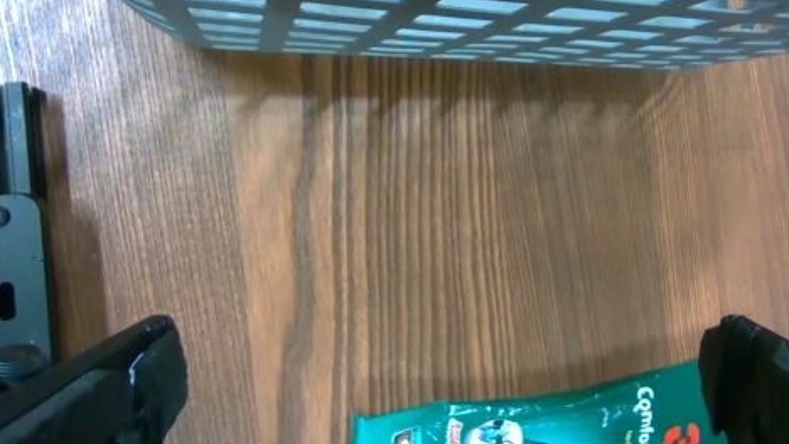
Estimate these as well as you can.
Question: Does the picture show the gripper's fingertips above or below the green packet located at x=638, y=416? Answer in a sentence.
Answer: The gripper's fingertips appear above the green packet located at x=638, y=416 in the picture.

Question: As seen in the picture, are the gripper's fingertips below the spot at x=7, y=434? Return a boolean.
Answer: False.

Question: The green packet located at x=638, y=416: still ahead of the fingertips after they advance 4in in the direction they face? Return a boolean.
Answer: true

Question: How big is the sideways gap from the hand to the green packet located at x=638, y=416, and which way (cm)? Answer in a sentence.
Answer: Compared with the fingertips, the green packet located at x=638, y=416 sits off to the side by 12.0cm right.

